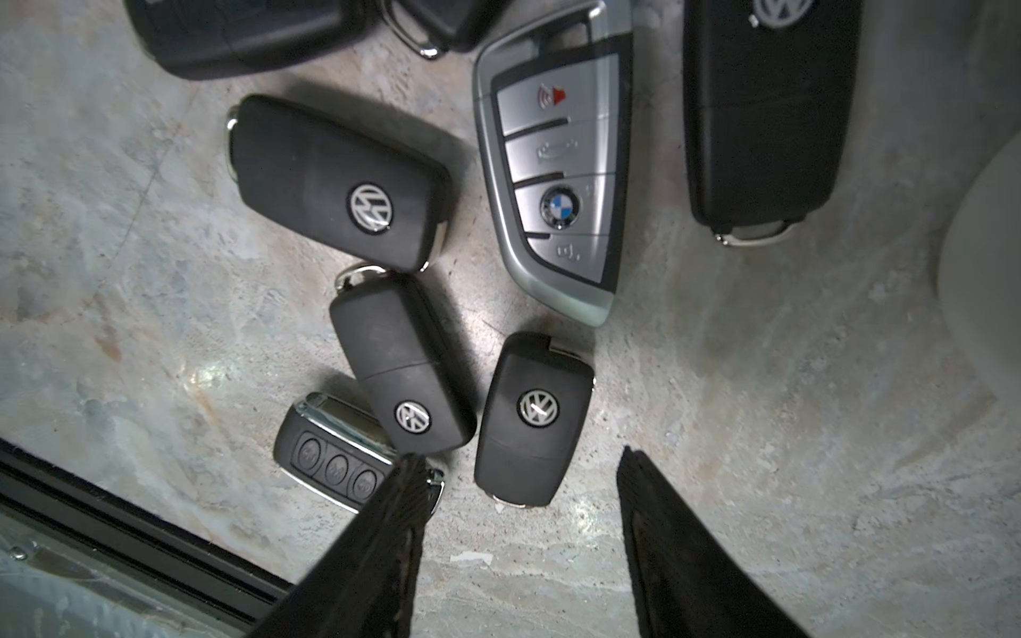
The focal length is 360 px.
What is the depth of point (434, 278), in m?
0.13
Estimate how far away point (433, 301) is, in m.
0.13
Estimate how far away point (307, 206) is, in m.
0.11
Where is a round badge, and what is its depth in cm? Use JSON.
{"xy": [533, 408], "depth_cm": 12.0}
